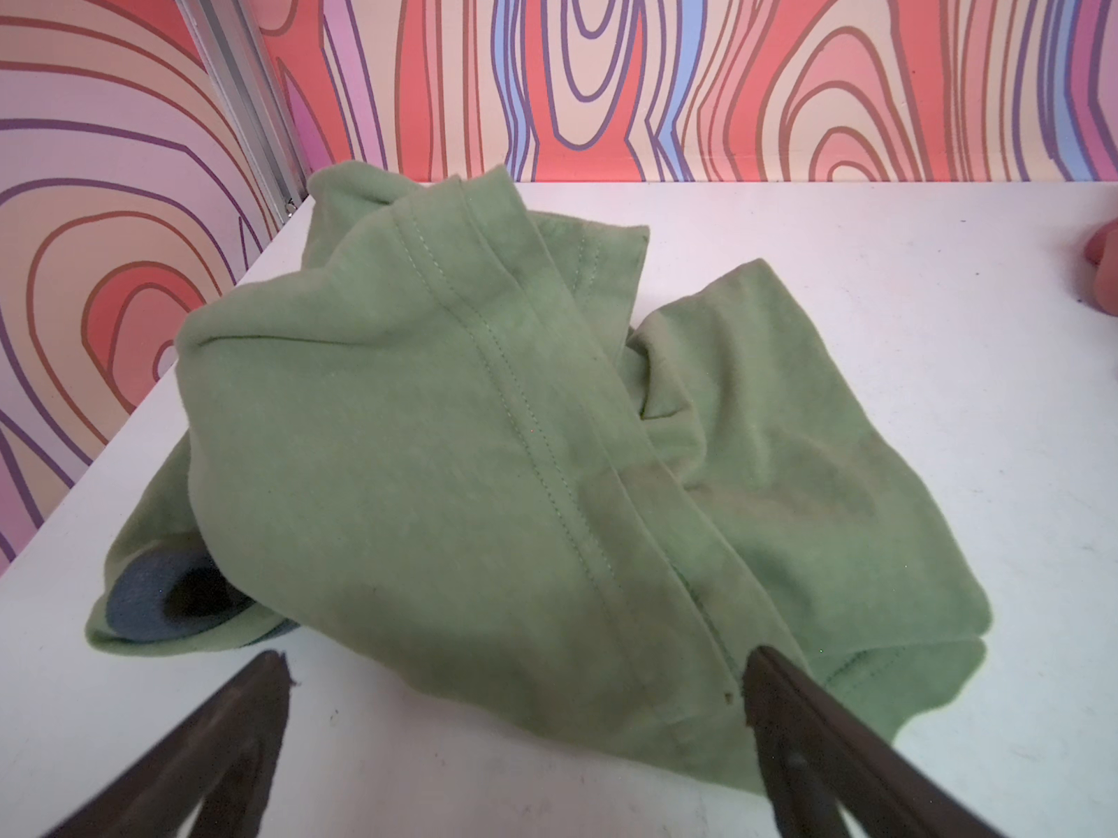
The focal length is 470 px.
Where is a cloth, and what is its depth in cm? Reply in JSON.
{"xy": [458, 434], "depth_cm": 13.9}
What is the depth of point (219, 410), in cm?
14.5
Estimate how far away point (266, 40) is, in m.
0.375
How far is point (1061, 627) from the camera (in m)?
0.157
